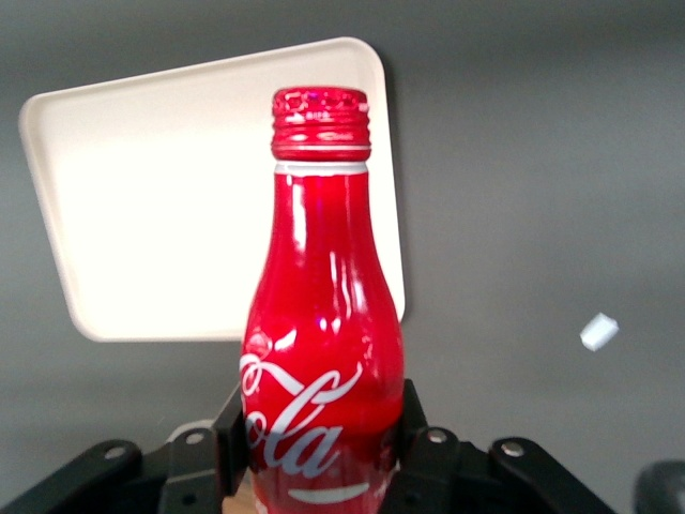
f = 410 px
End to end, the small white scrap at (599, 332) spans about 0.034 meters.
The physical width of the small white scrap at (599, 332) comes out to 0.024 meters.
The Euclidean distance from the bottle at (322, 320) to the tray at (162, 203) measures 0.368 meters.
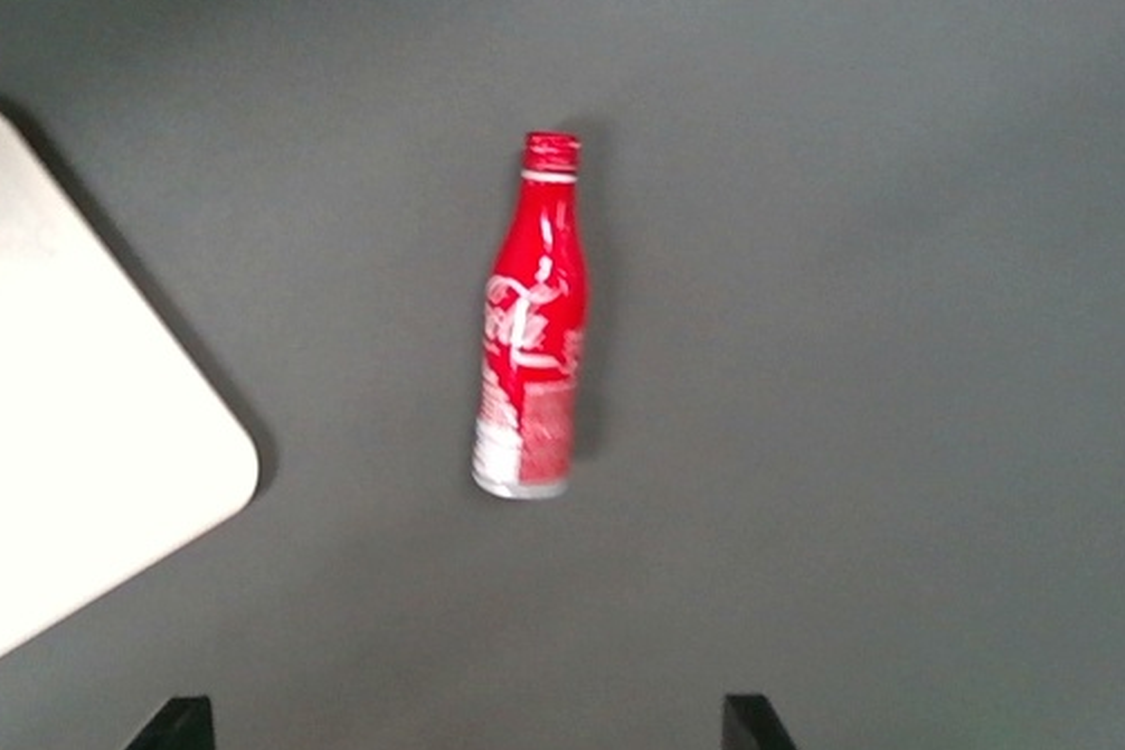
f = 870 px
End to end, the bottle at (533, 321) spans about 0.188 meters.
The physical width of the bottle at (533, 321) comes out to 0.052 meters.
